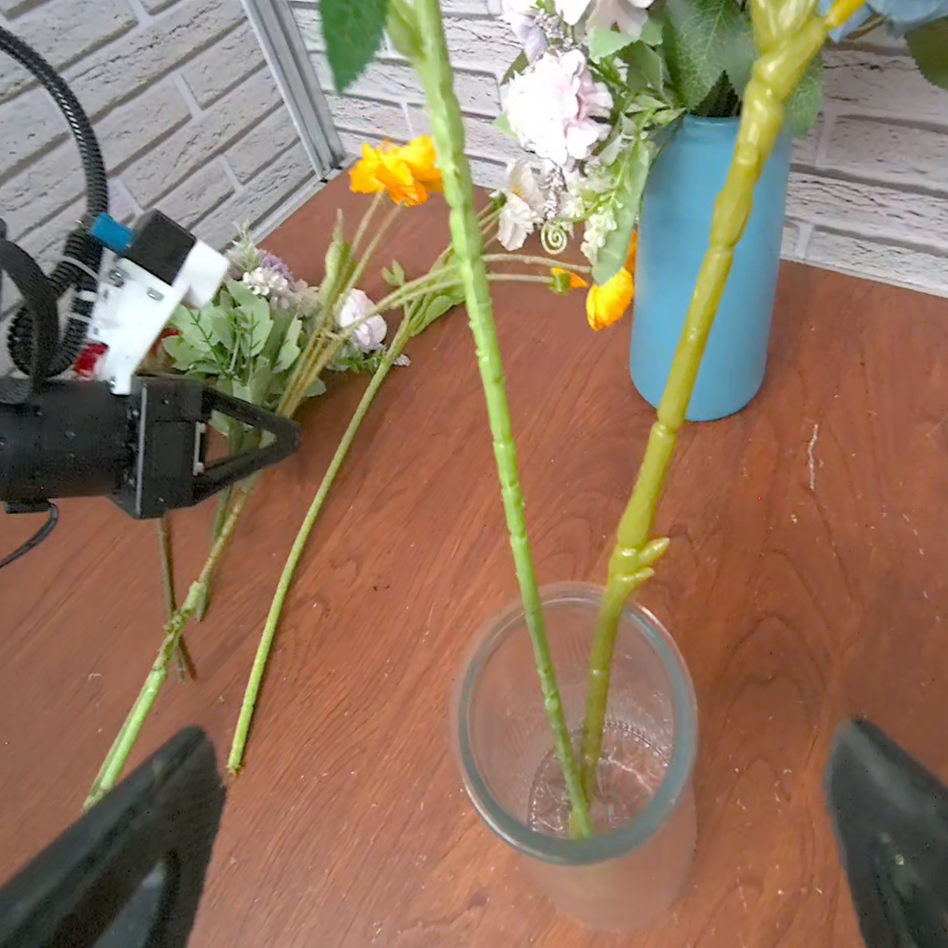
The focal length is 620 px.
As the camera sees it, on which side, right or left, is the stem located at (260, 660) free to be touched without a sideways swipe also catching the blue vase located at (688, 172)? left
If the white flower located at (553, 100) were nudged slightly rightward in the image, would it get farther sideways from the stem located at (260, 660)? yes
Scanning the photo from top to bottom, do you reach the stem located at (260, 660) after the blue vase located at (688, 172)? yes
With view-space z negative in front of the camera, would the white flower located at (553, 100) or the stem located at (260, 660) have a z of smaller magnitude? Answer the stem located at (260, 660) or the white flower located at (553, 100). the white flower
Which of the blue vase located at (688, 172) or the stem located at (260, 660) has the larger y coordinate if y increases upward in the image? the blue vase
